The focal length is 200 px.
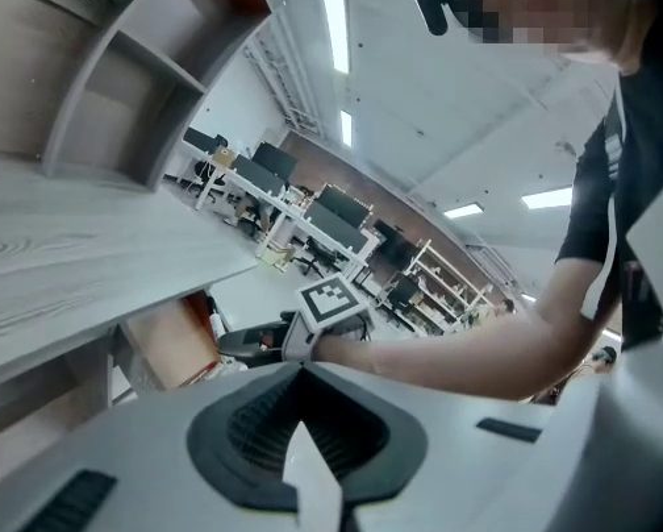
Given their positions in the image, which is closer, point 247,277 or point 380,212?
point 247,277

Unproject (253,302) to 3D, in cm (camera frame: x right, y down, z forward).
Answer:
(-63.0, 29.7, 151.6)

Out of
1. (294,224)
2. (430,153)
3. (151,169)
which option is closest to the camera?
(151,169)

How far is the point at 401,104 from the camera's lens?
7.000ft

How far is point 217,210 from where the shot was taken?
2669 mm

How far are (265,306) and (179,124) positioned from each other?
1.441 metres

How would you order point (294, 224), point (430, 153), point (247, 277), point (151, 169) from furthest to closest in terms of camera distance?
1. point (430, 153)
2. point (294, 224)
3. point (247, 277)
4. point (151, 169)

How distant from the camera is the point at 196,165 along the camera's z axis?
2.654m

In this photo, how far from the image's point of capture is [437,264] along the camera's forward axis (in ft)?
14.245

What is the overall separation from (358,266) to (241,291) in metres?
1.151

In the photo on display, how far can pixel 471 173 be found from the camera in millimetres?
2496

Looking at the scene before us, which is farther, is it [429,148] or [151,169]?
[429,148]

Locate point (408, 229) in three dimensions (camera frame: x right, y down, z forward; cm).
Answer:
(170.9, -79.6, 434.9)

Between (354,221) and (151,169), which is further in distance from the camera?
(354,221)

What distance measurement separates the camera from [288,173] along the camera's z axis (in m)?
2.050

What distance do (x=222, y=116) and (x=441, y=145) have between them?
3.453 meters

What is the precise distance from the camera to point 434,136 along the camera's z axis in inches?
92.71

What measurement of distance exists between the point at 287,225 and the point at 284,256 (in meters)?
0.367

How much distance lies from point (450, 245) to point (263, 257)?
13.543 ft

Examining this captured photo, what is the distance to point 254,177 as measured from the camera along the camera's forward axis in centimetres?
201.4

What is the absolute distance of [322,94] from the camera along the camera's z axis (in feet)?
9.035

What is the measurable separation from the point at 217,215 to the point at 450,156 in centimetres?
344.5

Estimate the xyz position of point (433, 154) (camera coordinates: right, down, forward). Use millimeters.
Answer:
(1622, -1709, 2794)
